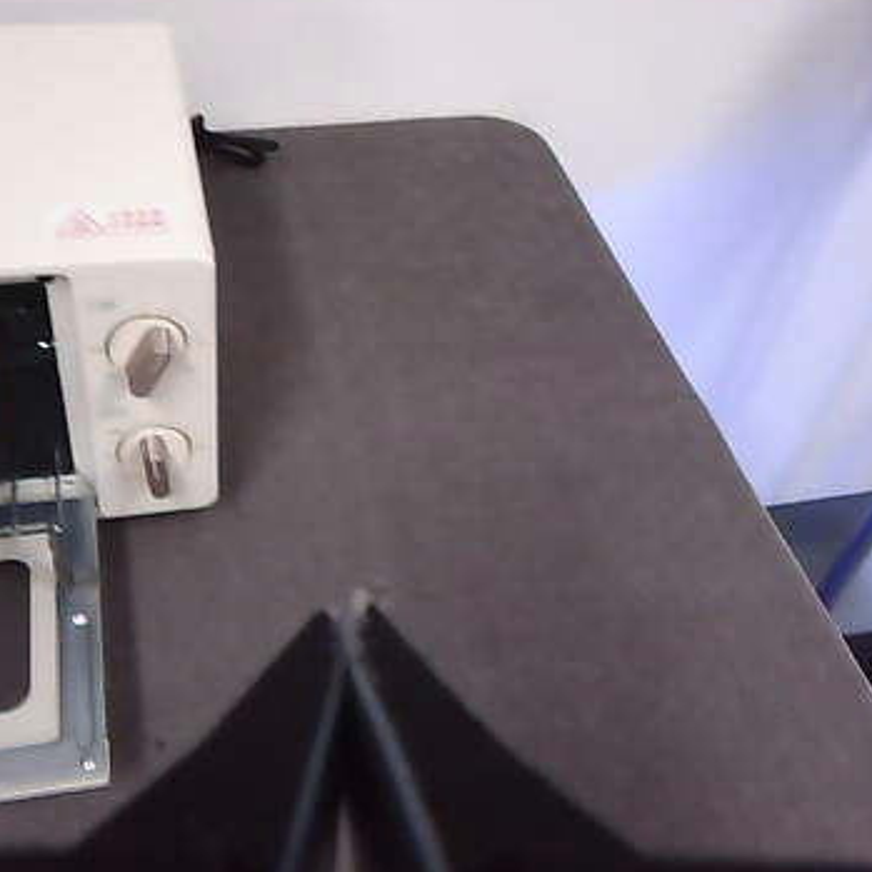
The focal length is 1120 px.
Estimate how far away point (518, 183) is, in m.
0.899
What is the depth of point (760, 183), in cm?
111.7
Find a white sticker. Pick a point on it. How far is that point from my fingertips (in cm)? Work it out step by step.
Where the fingertips would meet: at (353, 636), depth ≈ 13.4 cm
White sticker: at (76, 223), depth ≈ 49.4 cm
Forward = object depth - fingertip depth = 49.4 - 13.4 = 36.0 cm
Right of the fingertips ≈ -12.2 cm
Down from the fingertips ≈ -11.1 cm
Total distance = √(forward² + right² + down²) = √(36.0² + (-12.2)² + (-11.1)²) = 39.6 cm
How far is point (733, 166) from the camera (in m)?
1.089
